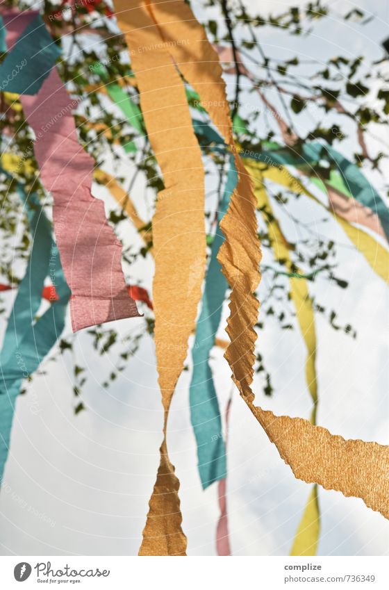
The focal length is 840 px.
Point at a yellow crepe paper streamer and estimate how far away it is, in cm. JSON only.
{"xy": [309, 336], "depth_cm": 178.7}
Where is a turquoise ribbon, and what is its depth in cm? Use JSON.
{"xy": [200, 358], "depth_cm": 172.8}
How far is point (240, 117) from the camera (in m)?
1.754
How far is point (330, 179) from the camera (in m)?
1.765
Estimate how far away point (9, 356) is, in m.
1.668
